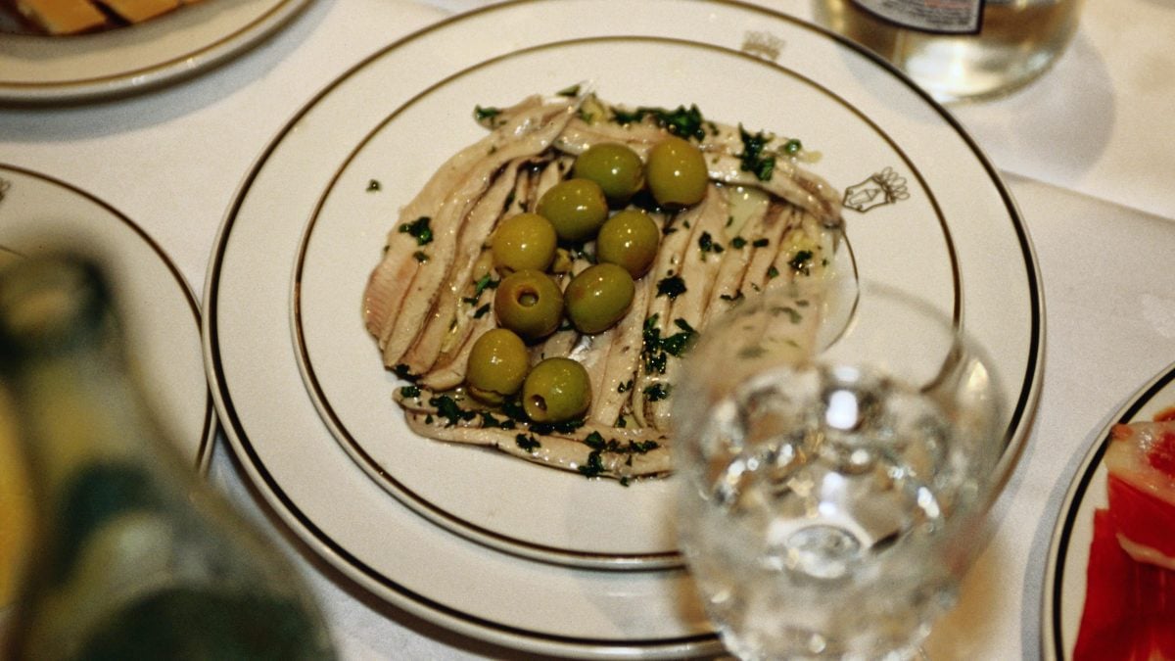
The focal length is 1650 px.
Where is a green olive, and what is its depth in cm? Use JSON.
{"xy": [495, 366], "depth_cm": 52.4}
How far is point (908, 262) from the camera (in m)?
0.54
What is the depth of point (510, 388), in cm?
52.6
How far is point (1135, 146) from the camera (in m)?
0.59
